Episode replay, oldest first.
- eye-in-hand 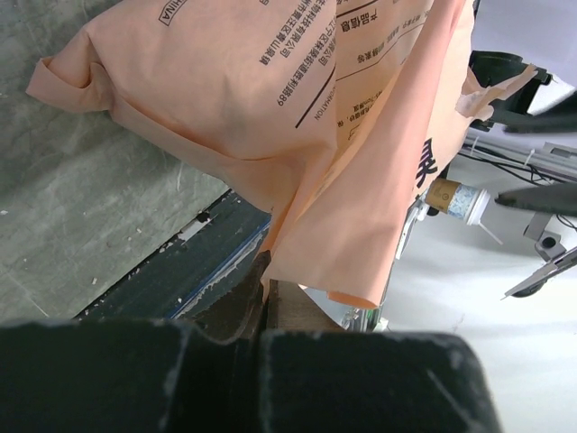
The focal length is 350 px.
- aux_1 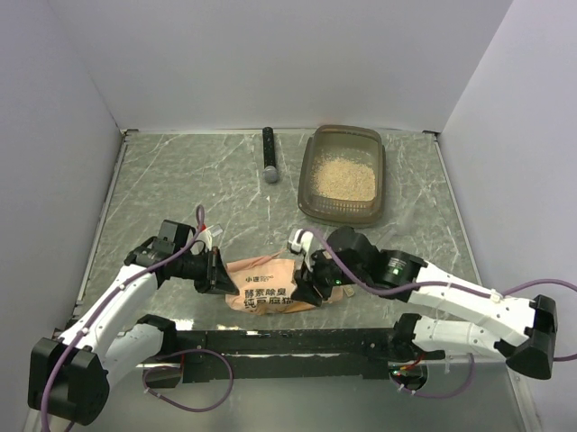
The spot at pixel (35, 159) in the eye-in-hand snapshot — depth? 0.160 m.
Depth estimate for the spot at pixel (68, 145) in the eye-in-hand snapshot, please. 0.170 m.
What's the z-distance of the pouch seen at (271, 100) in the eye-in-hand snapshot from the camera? 0.136 m.
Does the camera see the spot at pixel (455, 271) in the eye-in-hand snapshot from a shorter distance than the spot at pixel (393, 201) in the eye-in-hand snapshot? No.
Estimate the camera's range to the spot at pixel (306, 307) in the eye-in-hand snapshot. 0.089 m.
